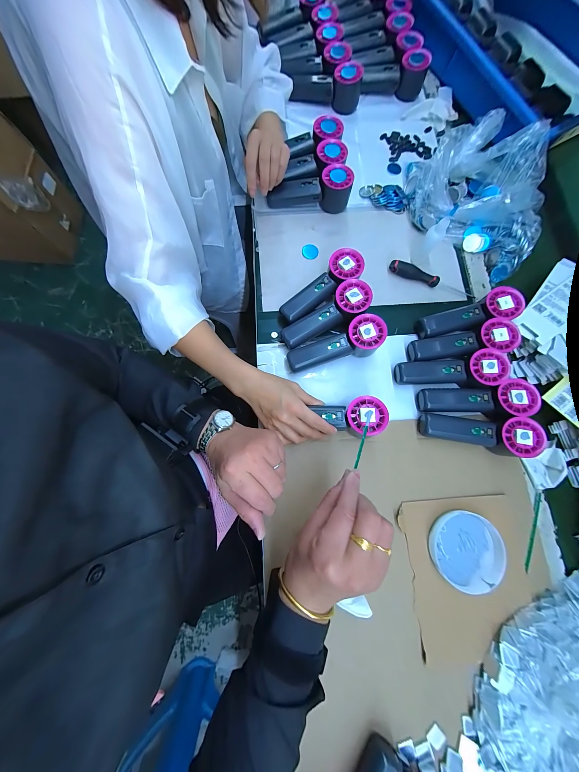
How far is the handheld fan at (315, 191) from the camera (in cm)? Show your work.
Opposite edges: (267, 195), (348, 203)
Physical span ≈ 15.2 cm
Span in pixels = √((348 − 267)² + (203 − 195)²) = 81 px
Focal length ≈ 240 px
Distance from the camera = focal length × physical span ÷ span in pixels = 240 × 15.2 ÷ 81 = 45.0 cm
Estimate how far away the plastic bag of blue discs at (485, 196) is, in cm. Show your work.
Opposite edges: (494, 109), (494, 285)
Physical span ≈ 31.7 cm
Span in pixels = 285 − 109 = 176 px
Distance from the camera = focal length × physical span ÷ span in pixels = 240 × 31.7 ÷ 176 = 43.2 cm
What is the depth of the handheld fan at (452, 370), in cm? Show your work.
Opposite edges: (393, 370), (510, 367)
Physical span ≈ 18.8 cm
Span in pixels = √((510 − 393)² + (370 − 367)²) = 117 px
Distance from the camera = focal length × physical span ÷ span in pixels = 240 × 18.8 ÷ 117 = 38.6 cm
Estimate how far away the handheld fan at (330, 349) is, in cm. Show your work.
Opposite edges: (292, 371), (385, 323)
Physical span ≈ 17.0 cm
Span in pixels = √((385 − 292)² + (371 − 323)²) = 105 px
Distance from the camera = focal length × physical span ÷ span in pixels = 240 × 17.0 ÷ 105 = 38.9 cm
